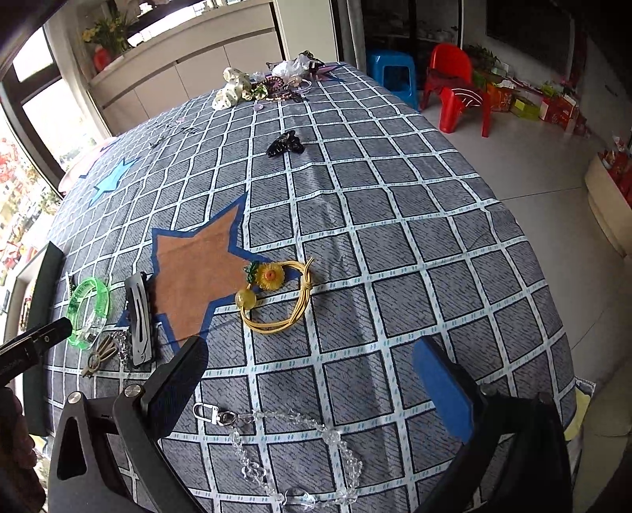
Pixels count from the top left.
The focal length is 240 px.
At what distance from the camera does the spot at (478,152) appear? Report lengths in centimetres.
around 101.9 centimetres
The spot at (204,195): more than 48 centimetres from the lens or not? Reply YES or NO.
NO
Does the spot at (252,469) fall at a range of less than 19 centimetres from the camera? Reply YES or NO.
YES
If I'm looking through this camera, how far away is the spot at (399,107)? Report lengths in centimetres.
around 26.5 centimetres
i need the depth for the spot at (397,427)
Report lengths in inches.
around 4.2 inches
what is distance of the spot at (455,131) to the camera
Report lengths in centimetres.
around 113.0 centimetres
